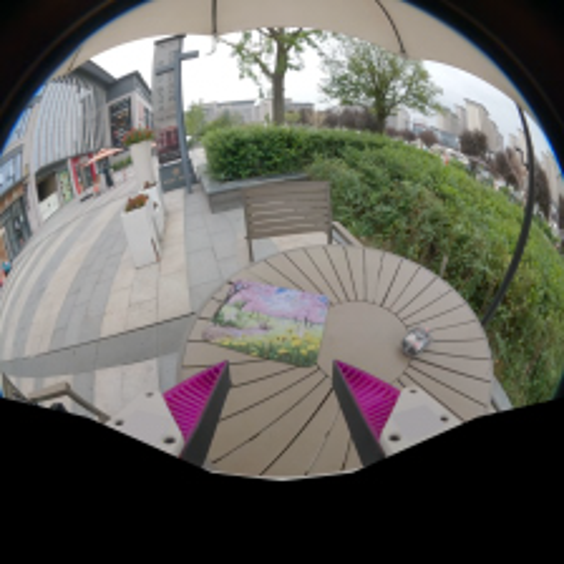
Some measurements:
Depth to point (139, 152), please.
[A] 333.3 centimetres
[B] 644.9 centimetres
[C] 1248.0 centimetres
A
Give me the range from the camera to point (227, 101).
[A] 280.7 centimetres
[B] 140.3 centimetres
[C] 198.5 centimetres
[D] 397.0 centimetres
D
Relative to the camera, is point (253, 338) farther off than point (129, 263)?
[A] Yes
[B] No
B
